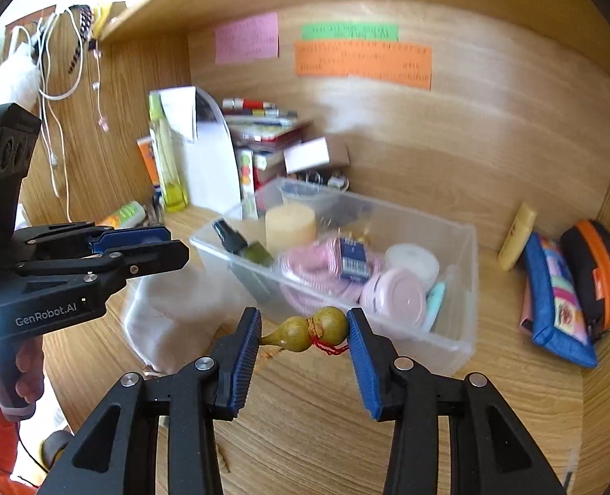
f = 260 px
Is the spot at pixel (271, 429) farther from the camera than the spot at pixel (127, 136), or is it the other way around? the spot at pixel (127, 136)
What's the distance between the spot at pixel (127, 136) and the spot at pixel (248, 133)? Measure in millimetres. 262 millimetres
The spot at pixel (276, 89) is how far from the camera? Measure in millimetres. 372 millimetres
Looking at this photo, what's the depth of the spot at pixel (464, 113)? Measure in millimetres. 256 millimetres
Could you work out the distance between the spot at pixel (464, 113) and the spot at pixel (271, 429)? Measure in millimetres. 407 millimetres
